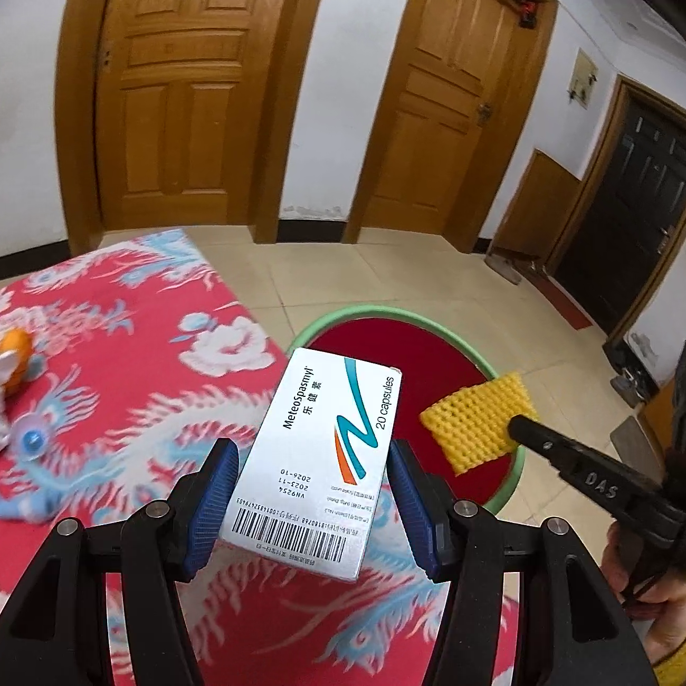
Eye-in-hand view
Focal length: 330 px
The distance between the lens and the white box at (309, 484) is 10.1 cm.
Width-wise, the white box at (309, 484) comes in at 4.5 cm.
